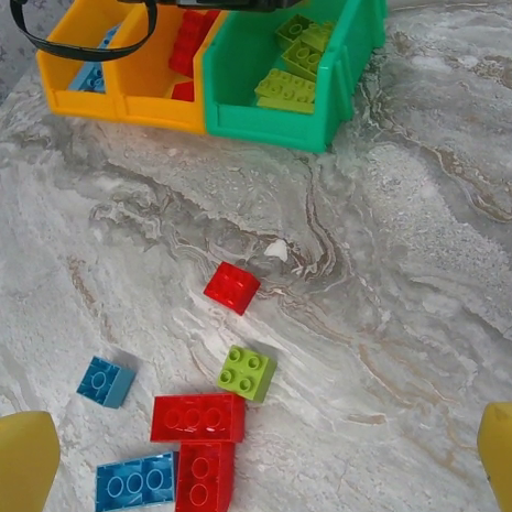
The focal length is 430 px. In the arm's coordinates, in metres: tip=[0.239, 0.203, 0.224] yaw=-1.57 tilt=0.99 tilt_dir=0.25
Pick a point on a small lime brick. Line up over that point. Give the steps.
Small lime brick: pixel (248, 373)
Spot straight below the gripper: (386, 472)
Error right in the image ≈ -0.084 m
Error up in the image ≈ 0.065 m
Image right, in the arm's axes = (cos(yaw), sin(yaw)) = (cos(-1.57), sin(-1.57)) = (0.001, -1.000)
Image up, in the arm's axes = (-sin(yaw), cos(yaw)) = (1.000, 0.001)
Move = error right * image right + error up * image up = -0.084 * (0.001, -1.000) + 0.065 * (1.000, 0.001) = (0.065, 0.084) m
Target = tip + move = (0.239, 0.203) + (0.065, 0.084) = (0.304, 0.287) m
Distance to move = sqrt(0.065^2 + 0.084^2) = 0.106 m
Already lined up (within 0.02 m)? 0.106 >= 0.02, so no
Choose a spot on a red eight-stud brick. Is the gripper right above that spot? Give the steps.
Red eight-stud brick: pixel (198, 416)
Spot straight below the gripper: (386, 472)
Error right in the image ≈ -0.121 m
Error up in the image ≈ 0.038 m
Image right, in the arm's axes = (cos(yaw), sin(yaw)) = (cos(-1.57), sin(-1.57)) = (0.001, -1.000)
Image up, in the arm's axes = (-sin(yaw), cos(yaw)) = (1.000, 0.001)
Move = error right * image right + error up * image up = -0.121 * (0.001, -1.000) + 0.038 * (1.000, 0.001) = (0.038, 0.121) m
Target = tip + move = (0.239, 0.203) + (0.038, 0.121) = (0.277, 0.324) m
Distance to move = sqrt(0.038^2 + 0.121^2) = 0.127 m
Lined up (within 0.02 m)? 0.127 >= 0.02, so no
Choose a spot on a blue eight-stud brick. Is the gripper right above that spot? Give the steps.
Blue eight-stud brick: pixel (135, 480)
Spot straight below the gripper: (386, 472)
Error right in the image ≈ -0.172 m
Error up in the image ≈ -0.001 m
Image right, in the arm's axes = (cos(yaw), sin(yaw)) = (cos(-1.57), sin(-1.57)) = (0.001, -1.000)
Image up, in the arm's axes = (-sin(yaw), cos(yaw)) = (1.000, 0.001)
Move = error right * image right + error up * image up = -0.172 * (0.001, -1.000) + (-0.001) * (1.000, 0.001) = (-0.001, 0.172) m
Target = tip + move = (0.239, 0.203) + (-0.001, 0.172) = (0.238, 0.375) m
Distance to move = sqrt((-0.001)^2 + 0.172^2) = 0.172 m
Lined up (within 0.02 m)? 0.172 >= 0.02, so no
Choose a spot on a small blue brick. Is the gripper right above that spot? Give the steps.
Small blue brick: pixel (106, 381)
Spot straight below the gripper: (386, 472)
Error right in the image ≈ -0.203 m
Error up in the image ≈ 0.070 m
Image right, in the arm's axes = (cos(yaw), sin(yaw)) = (cos(-1.57), sin(-1.57)) = (0.001, -1.000)
Image up, in the arm's axes = (-sin(yaw), cos(yaw)) = (1.000, 0.001)
Move = error right * image right + error up * image up = -0.203 * (0.001, -1.000) + 0.070 * (1.000, 0.001) = (0.070, 0.203) m
Target = tip + move = (0.239, 0.203) + (0.070, 0.203) = (0.309, 0.406) m
Distance to move = sqrt(0.070^2 + 0.203^2) = 0.215 m
Lined up (within 0.02 m)? 0.215 >= 0.02, so no
